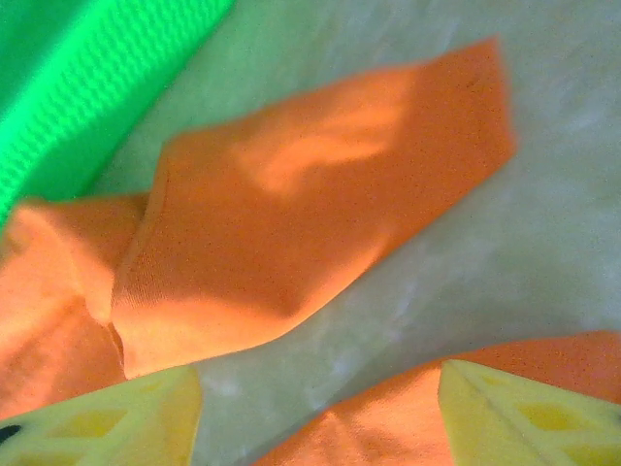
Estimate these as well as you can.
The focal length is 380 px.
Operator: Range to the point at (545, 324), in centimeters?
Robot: The camera is 18.8 centimeters from the point at (545, 324).
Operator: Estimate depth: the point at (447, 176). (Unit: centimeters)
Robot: Its depth is about 21.0 centimeters.
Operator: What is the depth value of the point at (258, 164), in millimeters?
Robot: Roughly 243 millimeters from the viewpoint.
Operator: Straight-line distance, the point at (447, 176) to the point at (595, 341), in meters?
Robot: Roughly 0.106 meters in a straight line.
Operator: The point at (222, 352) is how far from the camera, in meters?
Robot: 0.228 meters, roughly.
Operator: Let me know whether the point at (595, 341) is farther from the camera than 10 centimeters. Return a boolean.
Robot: true
